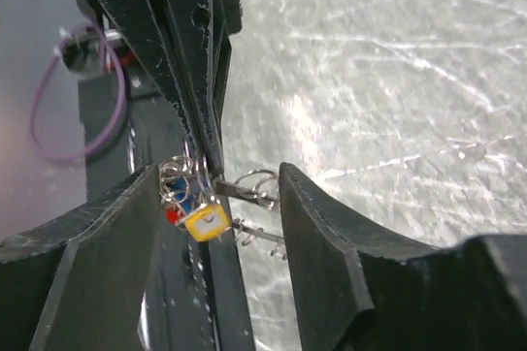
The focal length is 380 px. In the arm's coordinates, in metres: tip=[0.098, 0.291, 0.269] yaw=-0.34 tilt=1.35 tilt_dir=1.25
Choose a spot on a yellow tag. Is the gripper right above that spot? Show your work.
Yellow tag: at (210, 222)
Going straight down, the gripper lands at: (259, 262)
Gap right in the picture: about -0.014 m
Gap up in the picture: about -0.005 m, ignoring height (the point only appears above the landing spot because of the viewpoint)
Picture right, in the arm's axes = (cos(yaw), sin(yaw)) = (cos(-0.34), sin(-0.34)) = (0.943, -0.333)
Picture up, in the arm's axes = (-sin(yaw), cos(yaw)) = (0.333, 0.943)
Move = gap right * picture right + gap up * picture up = -0.014 * (0.943, -0.333) + (-0.005) * (0.333, 0.943) = (-0.015, 0.000) m
New position = tip + move = (0.098, 0.291) + (-0.015, 0.000) = (0.083, 0.291) m
Length of the move = sqrt((-0.015)^2 + 0.000^2) = 0.015 m
Lined up (within 0.02 m)? 0.015 < 0.02, so yes
